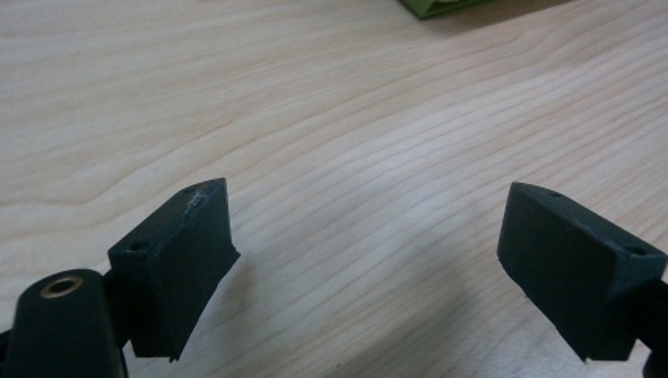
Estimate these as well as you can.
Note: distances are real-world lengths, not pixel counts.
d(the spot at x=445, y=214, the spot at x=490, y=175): 0.03 meters
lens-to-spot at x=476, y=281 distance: 0.11 meters
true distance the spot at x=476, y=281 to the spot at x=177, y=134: 0.12 meters
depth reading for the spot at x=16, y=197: 0.12 meters
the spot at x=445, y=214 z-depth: 0.12 meters
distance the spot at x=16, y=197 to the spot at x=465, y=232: 0.16 meters
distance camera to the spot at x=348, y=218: 0.12 meters
